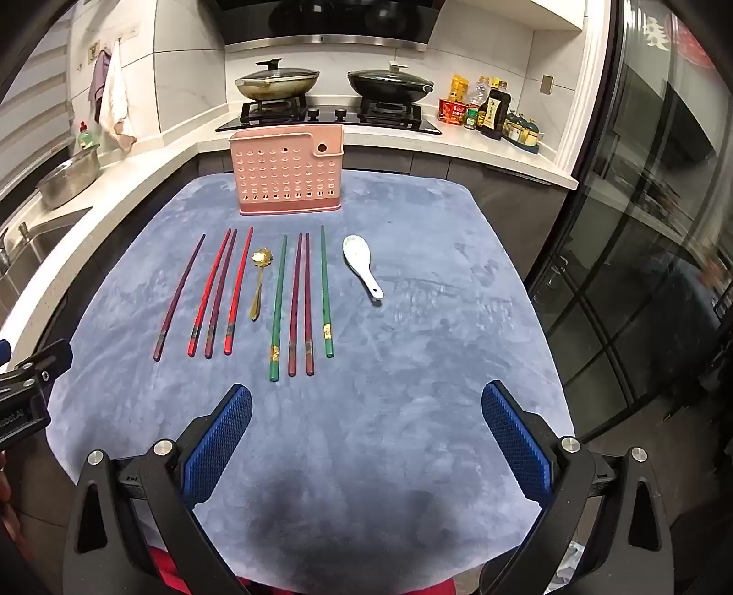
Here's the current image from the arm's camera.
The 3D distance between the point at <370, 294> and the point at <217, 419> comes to 281 millimetres.
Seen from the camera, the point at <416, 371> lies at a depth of 285 millimetres.
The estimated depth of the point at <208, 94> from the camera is 797 millimetres.
